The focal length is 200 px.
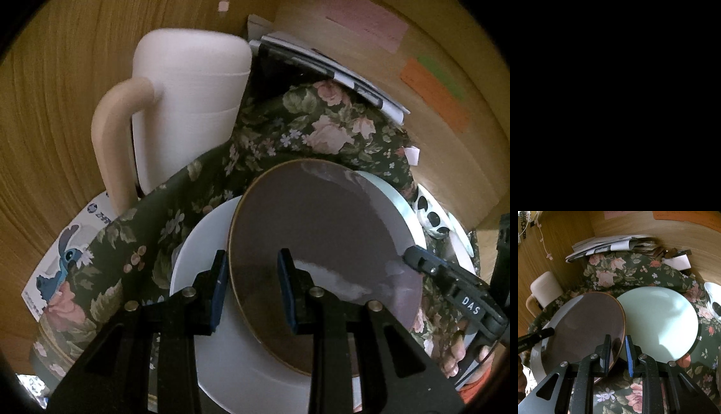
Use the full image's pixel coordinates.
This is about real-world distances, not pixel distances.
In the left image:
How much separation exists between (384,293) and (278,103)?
0.744ft

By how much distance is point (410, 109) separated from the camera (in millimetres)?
263

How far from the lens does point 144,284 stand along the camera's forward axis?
11.2 cm

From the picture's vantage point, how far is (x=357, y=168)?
0.269m

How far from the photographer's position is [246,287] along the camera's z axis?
10.7 centimetres

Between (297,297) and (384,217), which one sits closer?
(297,297)

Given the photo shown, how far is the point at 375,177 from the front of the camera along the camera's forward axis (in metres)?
0.277

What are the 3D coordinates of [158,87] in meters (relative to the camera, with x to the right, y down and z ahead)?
(-0.050, -0.061, 0.078)

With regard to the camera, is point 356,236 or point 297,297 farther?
point 356,236

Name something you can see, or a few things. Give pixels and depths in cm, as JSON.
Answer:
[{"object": "larger white plate", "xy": [204, 254], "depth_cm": 11.8}, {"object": "white jug", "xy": [188, 105], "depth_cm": 9.4}]

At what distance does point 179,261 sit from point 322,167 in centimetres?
15.0

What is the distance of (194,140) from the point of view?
114 mm

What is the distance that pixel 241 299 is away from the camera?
0.102 meters

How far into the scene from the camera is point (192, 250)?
0.116 metres

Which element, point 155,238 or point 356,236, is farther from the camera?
point 356,236

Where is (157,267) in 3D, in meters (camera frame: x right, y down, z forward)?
(-0.071, 0.045, 0.124)

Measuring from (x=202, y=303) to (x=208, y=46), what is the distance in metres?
0.125

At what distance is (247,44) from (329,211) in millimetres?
150
